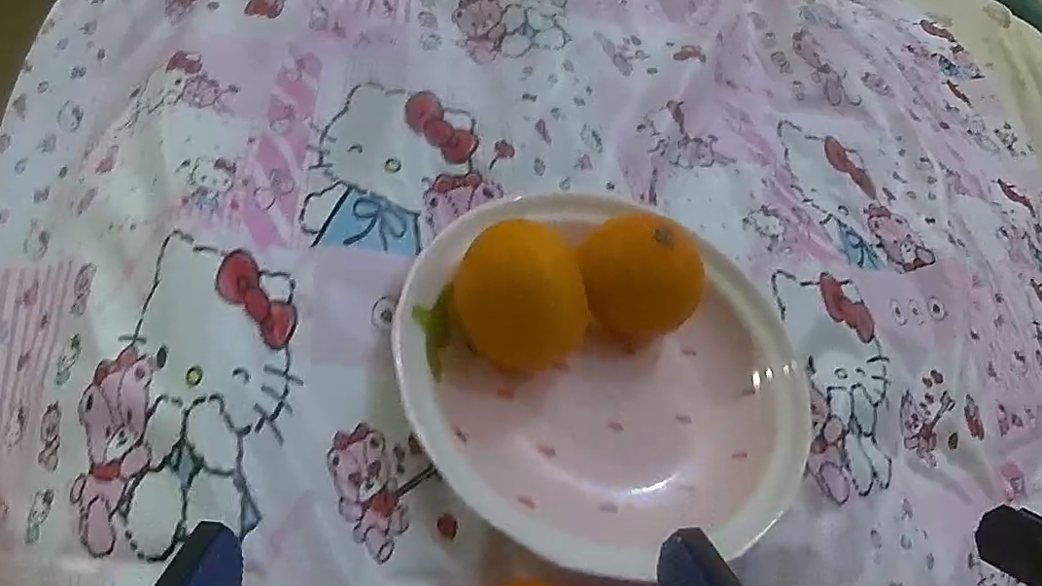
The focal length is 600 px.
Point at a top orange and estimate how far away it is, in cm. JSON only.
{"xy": [641, 264], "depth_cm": 25.3}
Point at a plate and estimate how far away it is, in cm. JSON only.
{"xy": [614, 448], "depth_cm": 25.8}
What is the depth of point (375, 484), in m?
0.227
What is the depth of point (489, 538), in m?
0.226
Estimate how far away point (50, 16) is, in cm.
25.8
